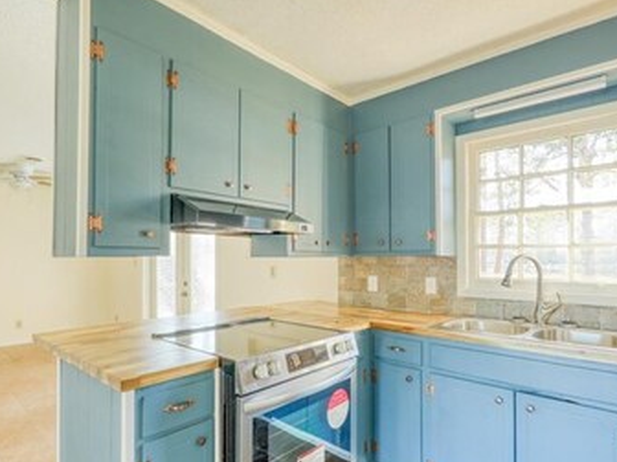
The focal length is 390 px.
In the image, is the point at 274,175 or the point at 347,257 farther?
the point at 347,257

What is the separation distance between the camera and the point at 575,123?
2.40 meters

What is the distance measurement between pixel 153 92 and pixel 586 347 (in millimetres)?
2234

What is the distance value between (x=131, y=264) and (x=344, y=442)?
5166 millimetres

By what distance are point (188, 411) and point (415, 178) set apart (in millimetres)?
2033

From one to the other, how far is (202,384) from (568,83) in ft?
7.77

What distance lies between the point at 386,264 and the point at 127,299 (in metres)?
4.82

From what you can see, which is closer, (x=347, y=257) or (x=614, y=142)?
(x=614, y=142)

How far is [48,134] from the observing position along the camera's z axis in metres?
3.66

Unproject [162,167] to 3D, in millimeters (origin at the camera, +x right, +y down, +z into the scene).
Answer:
(-693, -284, 1787)

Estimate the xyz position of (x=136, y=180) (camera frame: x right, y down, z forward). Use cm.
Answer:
(-77, -21, 167)

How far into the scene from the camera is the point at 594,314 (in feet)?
7.42

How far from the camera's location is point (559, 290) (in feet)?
7.80

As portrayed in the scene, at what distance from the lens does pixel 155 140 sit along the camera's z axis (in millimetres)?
1760

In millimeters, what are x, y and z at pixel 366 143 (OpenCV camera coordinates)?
(390, -621, 2997)

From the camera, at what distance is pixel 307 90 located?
9.02 feet

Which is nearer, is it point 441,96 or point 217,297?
point 441,96

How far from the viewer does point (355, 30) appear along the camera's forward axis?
222 cm

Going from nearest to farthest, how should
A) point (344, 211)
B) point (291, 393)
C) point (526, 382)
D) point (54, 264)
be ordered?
point (291, 393), point (526, 382), point (344, 211), point (54, 264)

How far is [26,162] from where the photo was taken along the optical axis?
437cm

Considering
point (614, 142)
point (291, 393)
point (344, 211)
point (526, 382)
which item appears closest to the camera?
point (291, 393)

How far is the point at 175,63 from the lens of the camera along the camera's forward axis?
1.87 meters

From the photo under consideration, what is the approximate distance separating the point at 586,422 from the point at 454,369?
21.9 inches
